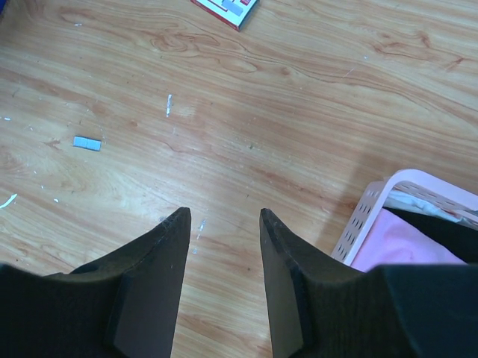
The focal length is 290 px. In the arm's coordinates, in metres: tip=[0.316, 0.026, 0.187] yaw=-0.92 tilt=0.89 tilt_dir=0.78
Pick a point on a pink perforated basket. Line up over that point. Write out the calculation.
Pink perforated basket: at (455, 201)
Going straight down, the gripper lands at: (254, 196)
Gap right in the image ≈ 0.159 m
Gap up in the image ≈ 0.004 m
Image right, in the arm's axes = (cos(yaw), sin(yaw)) = (cos(-0.92), sin(-0.92)) = (0.606, -0.796)
Image up, in the arm's axes = (-sin(yaw), cos(yaw)) = (0.796, 0.606)
Move = gap right × image right + gap up × image up = 0.159 × (0.606, -0.796) + 0.004 × (0.796, 0.606) = (0.100, -0.124) m
New position = tip + move = (0.316, 0.026) + (0.100, -0.124) = (0.416, -0.098) m
Length of the move = √(0.100² + (-0.124)²) = 0.159 m
Lined up to begin with (within 0.02 m)? 0.159 ≥ 0.02, so no
